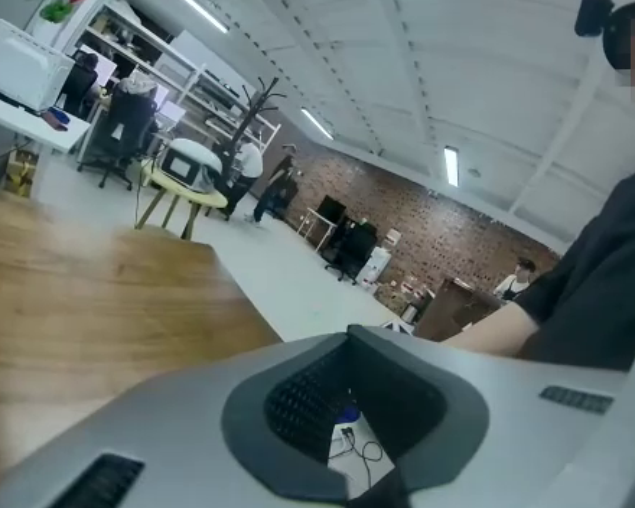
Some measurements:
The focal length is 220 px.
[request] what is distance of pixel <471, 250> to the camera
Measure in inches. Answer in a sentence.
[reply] Relative to the camera, pixel <471, 250> sits at a depth of 134.1 inches.
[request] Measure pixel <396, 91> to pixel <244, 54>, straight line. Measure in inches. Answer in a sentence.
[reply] Pixel <396, 91> and pixel <244, 54> sit about 120.1 inches from each other.
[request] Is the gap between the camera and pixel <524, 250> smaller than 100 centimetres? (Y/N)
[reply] N.
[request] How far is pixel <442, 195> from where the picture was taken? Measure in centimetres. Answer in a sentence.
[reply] Along the camera's viewing axis, pixel <442, 195> is 376.0 centimetres out.
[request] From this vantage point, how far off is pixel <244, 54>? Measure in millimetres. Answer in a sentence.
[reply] From the viewpoint of this photo, pixel <244, 54> is 3093 millimetres away.
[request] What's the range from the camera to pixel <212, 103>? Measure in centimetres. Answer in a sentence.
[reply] Seen from the camera, pixel <212, 103> lies at a depth of 327.3 centimetres.
